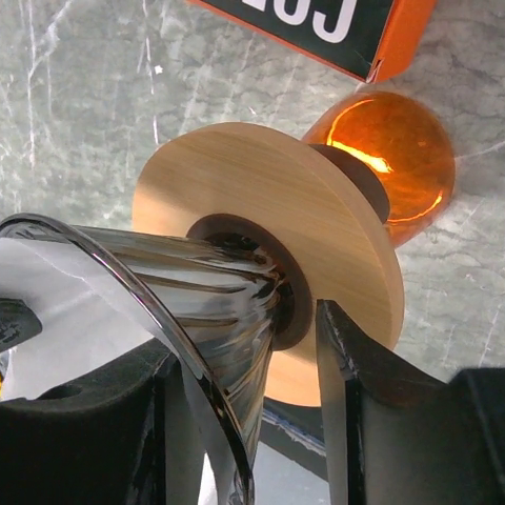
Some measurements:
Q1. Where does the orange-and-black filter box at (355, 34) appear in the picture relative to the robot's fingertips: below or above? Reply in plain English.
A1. The orange-and-black filter box at (355, 34) appears above the robot's fingertips in the picture.

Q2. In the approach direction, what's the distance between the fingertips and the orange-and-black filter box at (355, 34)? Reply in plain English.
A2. I'd say 118 mm.

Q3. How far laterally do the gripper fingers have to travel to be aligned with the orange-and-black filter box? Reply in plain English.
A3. 35 mm right.

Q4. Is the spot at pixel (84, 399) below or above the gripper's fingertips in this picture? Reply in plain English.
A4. The spot at pixel (84, 399) appears below the gripper's fingertips in the picture.

